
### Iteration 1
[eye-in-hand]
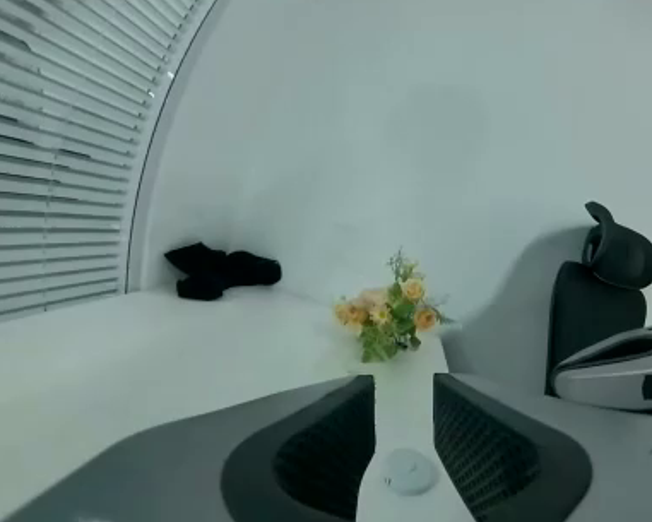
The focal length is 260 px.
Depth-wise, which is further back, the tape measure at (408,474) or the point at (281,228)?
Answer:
The point at (281,228).
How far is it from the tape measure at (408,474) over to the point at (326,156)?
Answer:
Roughly 64.0 cm.
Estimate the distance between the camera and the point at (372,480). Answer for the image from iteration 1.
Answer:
Roughly 20.2 cm.
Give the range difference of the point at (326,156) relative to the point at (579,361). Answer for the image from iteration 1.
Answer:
Roughly 50.6 cm.

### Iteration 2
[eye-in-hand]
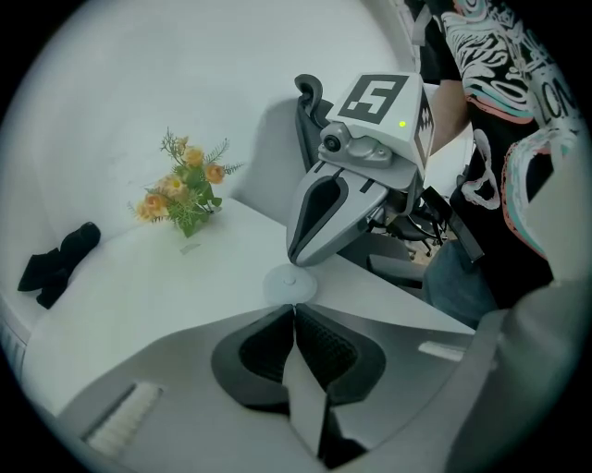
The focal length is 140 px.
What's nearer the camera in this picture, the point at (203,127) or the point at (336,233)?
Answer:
The point at (336,233).
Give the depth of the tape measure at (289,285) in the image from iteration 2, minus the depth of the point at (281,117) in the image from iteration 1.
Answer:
-52.1 cm.

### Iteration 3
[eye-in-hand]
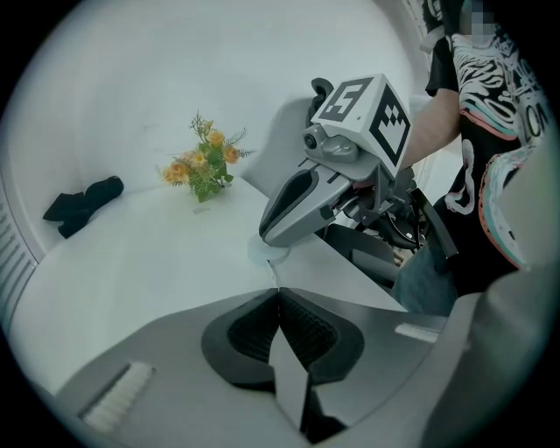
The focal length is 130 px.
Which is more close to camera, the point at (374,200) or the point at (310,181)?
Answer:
The point at (374,200).
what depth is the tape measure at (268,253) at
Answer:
Roughly 14.9 cm.
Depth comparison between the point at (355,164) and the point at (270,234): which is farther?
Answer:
The point at (270,234).
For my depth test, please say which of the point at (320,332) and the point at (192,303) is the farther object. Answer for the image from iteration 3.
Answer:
The point at (192,303).
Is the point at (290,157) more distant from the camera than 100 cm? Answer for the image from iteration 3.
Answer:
No.

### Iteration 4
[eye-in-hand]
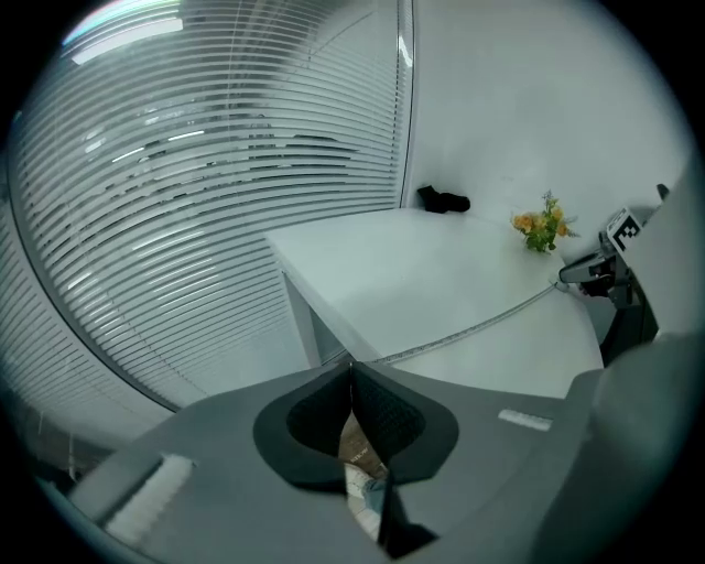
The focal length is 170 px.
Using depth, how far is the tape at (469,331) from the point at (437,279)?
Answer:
Roughly 8.8 cm.
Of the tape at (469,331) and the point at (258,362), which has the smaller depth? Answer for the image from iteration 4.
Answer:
The tape at (469,331).
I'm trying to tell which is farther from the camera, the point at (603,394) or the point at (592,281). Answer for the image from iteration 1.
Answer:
The point at (592,281).
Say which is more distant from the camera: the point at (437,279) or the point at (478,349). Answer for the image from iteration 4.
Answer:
The point at (437,279).
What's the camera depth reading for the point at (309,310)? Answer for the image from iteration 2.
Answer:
Roughly 9.5 cm.
